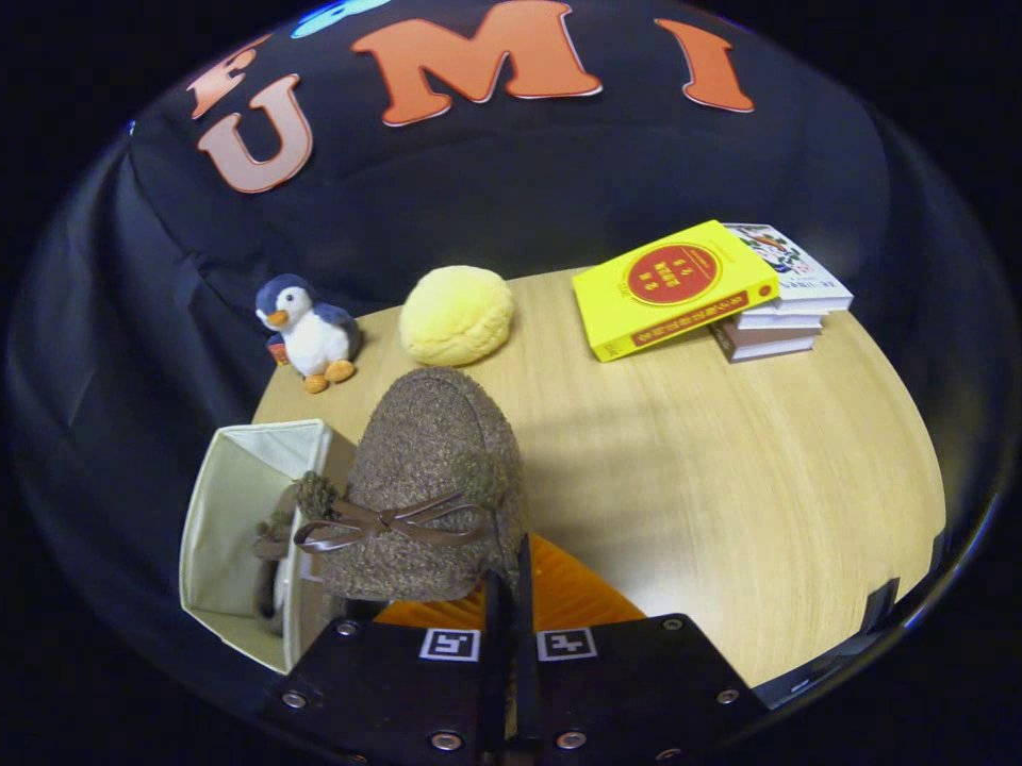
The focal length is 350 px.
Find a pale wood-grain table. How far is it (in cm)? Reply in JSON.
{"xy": [725, 458], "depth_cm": 32.5}
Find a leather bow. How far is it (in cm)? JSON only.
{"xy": [385, 521], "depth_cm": 11.4}
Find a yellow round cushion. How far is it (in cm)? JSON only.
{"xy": [456, 315], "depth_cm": 43.0}
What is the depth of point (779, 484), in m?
0.284
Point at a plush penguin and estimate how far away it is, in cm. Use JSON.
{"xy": [308, 332], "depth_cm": 48.9}
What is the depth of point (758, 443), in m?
0.322
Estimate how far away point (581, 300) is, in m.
0.489
